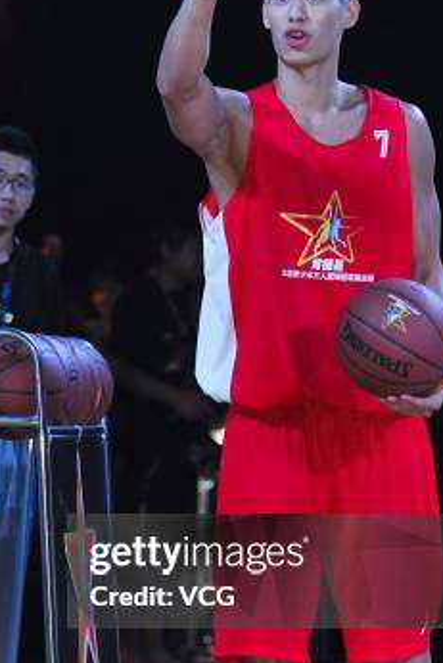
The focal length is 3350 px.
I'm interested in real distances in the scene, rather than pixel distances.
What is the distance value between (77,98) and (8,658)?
56.1 feet

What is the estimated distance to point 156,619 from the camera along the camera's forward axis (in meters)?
15.5

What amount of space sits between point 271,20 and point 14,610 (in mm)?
2474

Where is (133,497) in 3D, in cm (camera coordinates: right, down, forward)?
(-41, 76, 1538)

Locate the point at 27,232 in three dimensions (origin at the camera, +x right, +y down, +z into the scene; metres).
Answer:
(-1.48, -0.76, 25.60)

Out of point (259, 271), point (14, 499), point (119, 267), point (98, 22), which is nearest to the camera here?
point (259, 271)

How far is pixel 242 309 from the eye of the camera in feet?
25.7

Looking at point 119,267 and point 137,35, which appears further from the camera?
point 137,35

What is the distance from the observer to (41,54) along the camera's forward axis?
25773mm

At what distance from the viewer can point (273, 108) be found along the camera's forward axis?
7.91 m

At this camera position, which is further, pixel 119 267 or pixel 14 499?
pixel 119 267

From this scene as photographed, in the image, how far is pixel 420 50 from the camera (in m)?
26.9

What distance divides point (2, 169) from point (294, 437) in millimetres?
2686

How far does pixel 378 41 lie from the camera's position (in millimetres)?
26690

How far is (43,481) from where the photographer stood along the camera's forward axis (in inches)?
338

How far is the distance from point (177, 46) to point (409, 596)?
1500mm

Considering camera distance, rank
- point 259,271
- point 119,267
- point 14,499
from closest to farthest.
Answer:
point 259,271 < point 14,499 < point 119,267

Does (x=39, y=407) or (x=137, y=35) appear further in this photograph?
(x=137, y=35)

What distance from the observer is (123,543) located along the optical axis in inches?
617

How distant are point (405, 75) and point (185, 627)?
1164 cm

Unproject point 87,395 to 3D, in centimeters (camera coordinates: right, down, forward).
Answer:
(-36, 17, 907)

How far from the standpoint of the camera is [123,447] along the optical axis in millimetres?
15673

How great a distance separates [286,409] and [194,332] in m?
7.23
